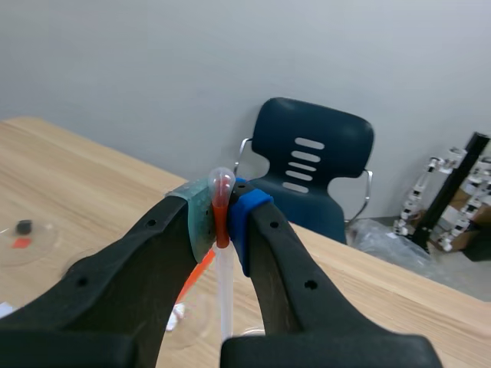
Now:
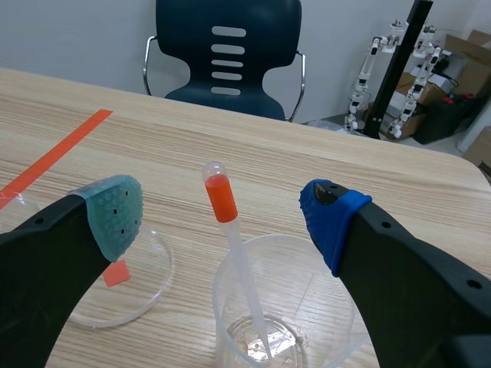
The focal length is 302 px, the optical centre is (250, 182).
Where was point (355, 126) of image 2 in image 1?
[405, 232]
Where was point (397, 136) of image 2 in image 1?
[446, 249]
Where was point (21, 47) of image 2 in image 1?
[147, 130]
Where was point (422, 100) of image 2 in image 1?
[475, 218]
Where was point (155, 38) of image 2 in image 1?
[250, 140]
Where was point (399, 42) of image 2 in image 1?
[456, 166]
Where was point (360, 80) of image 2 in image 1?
[414, 191]
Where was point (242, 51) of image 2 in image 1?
[318, 160]
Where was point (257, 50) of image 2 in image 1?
[330, 161]
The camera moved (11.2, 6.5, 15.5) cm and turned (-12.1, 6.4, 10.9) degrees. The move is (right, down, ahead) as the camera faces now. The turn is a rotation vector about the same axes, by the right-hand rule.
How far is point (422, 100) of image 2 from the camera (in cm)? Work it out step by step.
Same point in image 1: (475, 218)
Lens distortion: too large to triangulate
Depth ≈ 161.8 cm
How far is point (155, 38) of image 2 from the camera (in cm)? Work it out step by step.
Same point in image 1: (250, 140)
Lens distortion: small
With the camera's turn undone = (250, 140) rotated by (12.1, -6.4, -10.9) degrees = (200, 76)
Parallax in x = 200 − 155 = 45 px
Pixels from centre = 200 − 250 = -50 px
Depth = (focal length × move right − pixels from centre × move ahead) / parallax = (302 × 11.2 − (-50) × 15.5) / 45 = (3382.4 − (-775)) / 45 = 4157.4 / 45 = 92.4 cm
